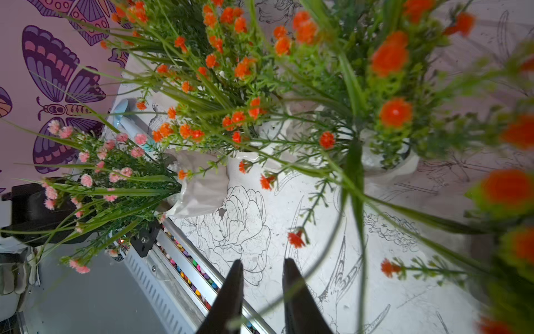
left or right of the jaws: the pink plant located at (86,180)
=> left
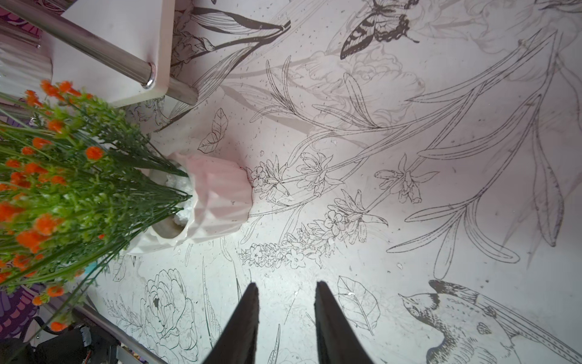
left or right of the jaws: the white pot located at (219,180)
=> left
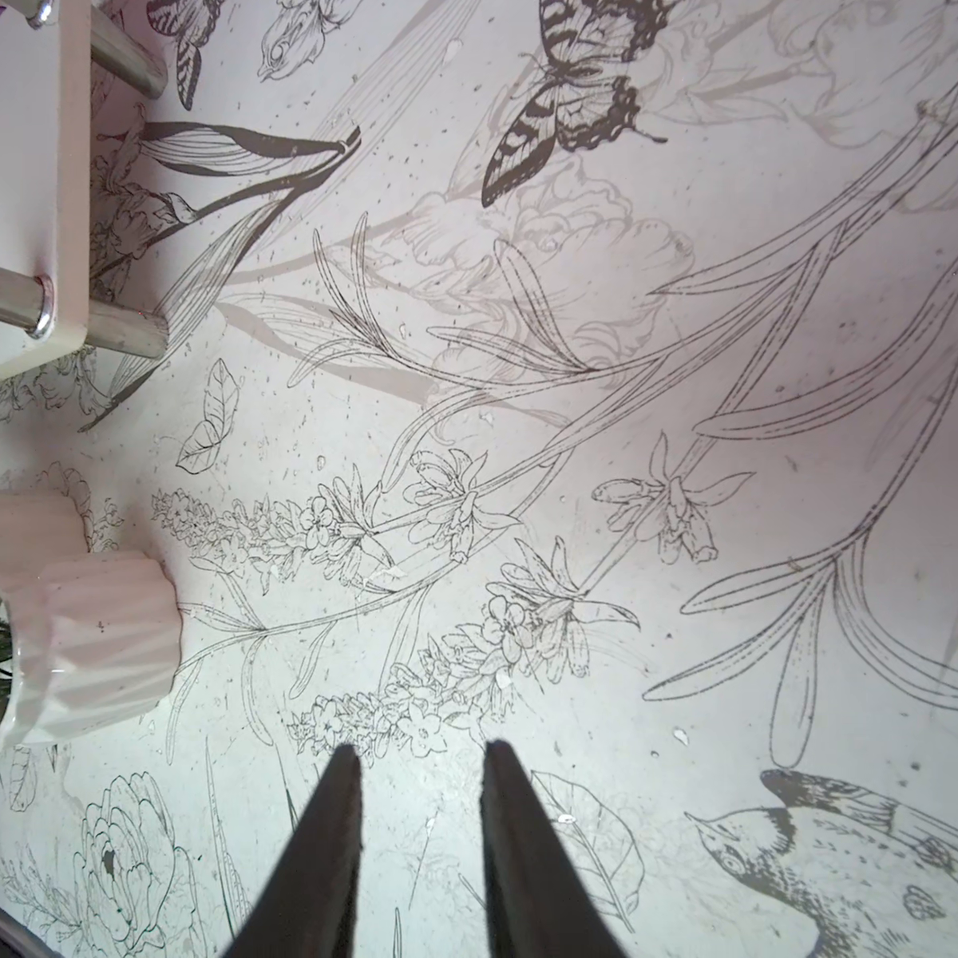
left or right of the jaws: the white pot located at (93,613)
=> left
